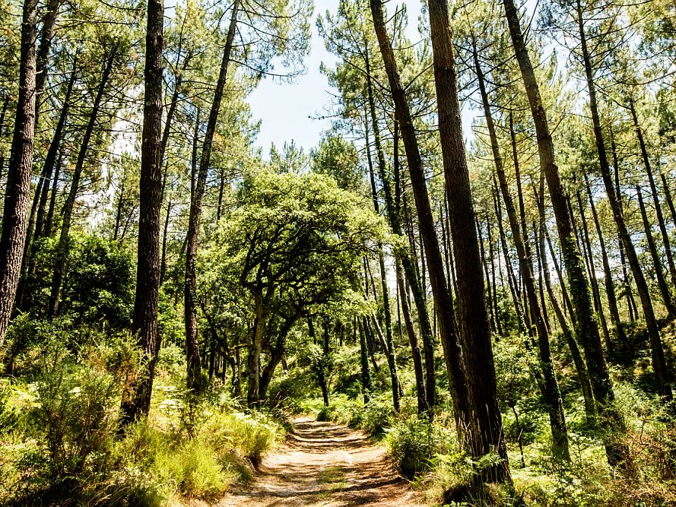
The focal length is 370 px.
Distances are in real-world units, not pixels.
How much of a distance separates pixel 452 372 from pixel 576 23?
9.32 metres

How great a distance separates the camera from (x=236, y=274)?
36.7ft

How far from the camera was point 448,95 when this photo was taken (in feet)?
15.2

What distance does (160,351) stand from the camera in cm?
1243

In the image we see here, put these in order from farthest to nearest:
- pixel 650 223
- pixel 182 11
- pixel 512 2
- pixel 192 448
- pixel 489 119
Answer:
pixel 650 223
pixel 182 11
pixel 489 119
pixel 512 2
pixel 192 448

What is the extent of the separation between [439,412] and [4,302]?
10.2m

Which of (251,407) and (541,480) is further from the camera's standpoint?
(251,407)

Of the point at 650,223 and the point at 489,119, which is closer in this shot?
the point at 489,119

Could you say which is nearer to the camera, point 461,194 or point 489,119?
point 461,194

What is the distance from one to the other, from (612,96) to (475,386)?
11855mm

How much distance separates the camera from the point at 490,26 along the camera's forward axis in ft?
32.8

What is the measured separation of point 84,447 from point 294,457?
6024 millimetres

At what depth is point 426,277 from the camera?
25.4 meters

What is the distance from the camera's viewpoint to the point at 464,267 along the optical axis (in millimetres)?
4274

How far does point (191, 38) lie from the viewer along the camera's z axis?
38.9 ft

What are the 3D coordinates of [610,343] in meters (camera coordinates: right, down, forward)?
(12.60, 4.14, 16.84)

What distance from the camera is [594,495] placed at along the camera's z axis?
11.0 ft

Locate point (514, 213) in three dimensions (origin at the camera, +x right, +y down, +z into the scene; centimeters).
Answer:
(457, -102, 953)

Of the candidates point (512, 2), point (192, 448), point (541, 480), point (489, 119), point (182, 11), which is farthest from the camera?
point (182, 11)

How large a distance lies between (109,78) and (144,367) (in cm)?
1259

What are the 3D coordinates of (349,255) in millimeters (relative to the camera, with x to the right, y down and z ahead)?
(346, 68, 11026)

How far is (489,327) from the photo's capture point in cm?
431

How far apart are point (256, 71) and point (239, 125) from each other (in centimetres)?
674
